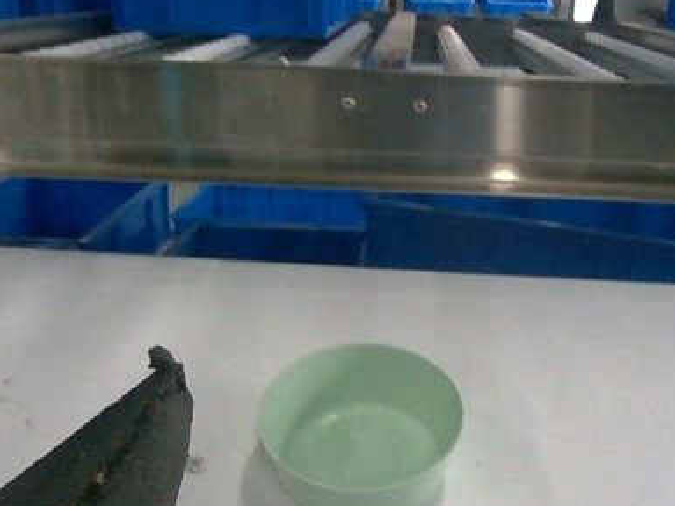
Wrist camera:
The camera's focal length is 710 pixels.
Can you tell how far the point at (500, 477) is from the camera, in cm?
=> 42.4 centimetres
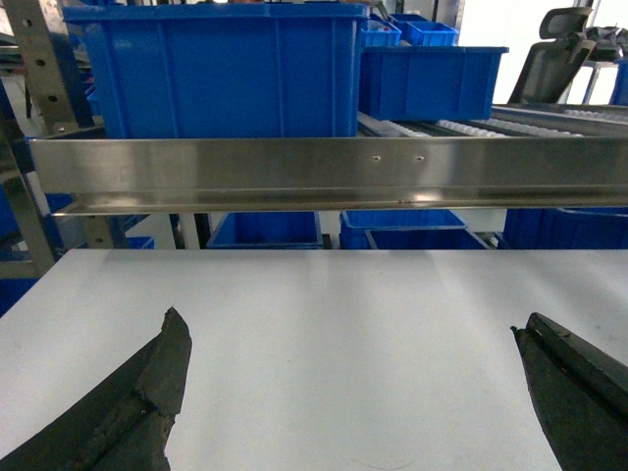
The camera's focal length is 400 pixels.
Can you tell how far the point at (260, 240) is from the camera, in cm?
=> 151.7 centimetres
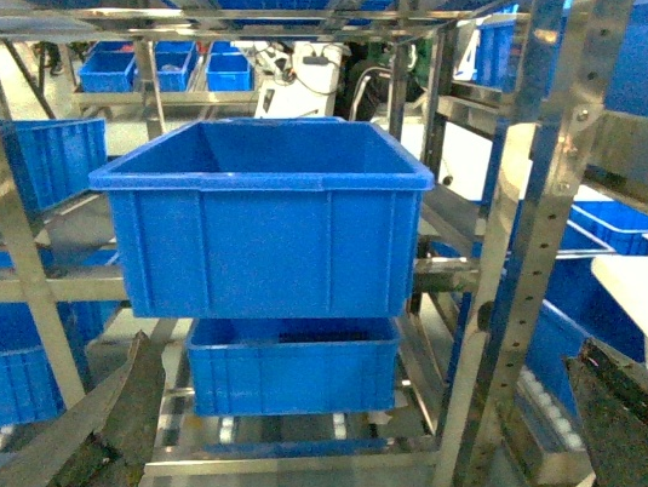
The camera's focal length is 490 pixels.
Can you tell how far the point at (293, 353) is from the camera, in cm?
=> 94.3 centimetres
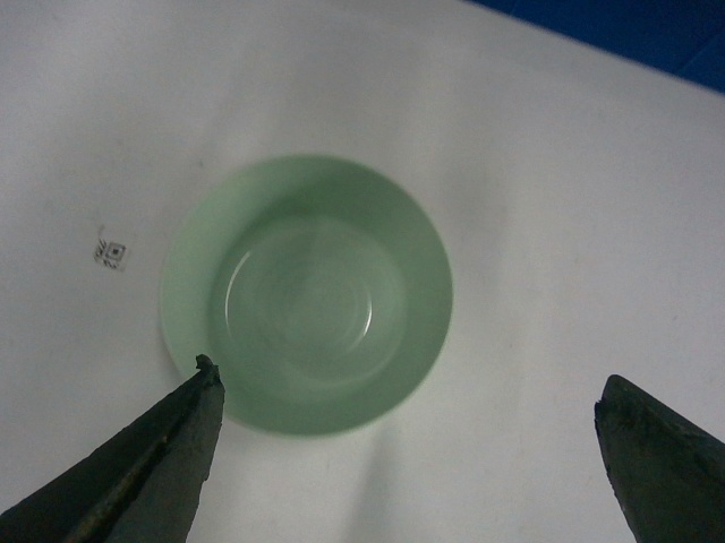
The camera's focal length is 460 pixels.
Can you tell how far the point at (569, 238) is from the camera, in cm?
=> 25.6 centimetres
